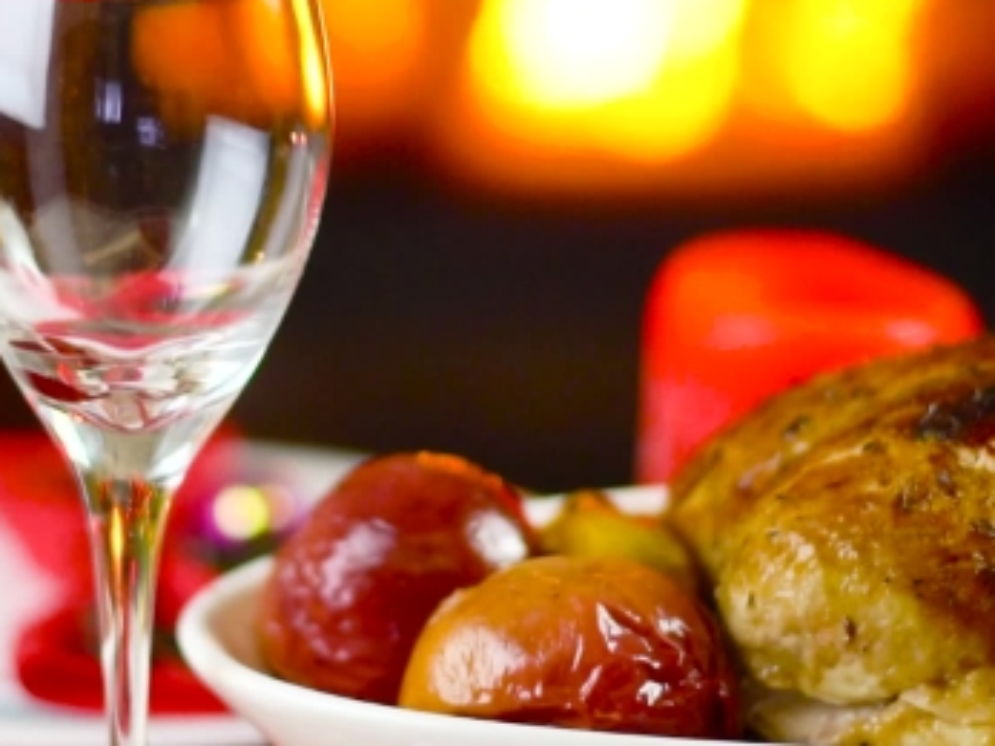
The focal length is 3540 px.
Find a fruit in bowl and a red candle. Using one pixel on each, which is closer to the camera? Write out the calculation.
Fruit in bowl: pixel (382, 569), depth ≈ 69.0 cm
Red candle: pixel (772, 328), depth ≈ 82.8 cm
Compare the depths: 69.0 < 82.8
Answer: fruit in bowl
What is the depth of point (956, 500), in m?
0.65
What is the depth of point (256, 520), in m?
0.85
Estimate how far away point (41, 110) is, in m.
0.61
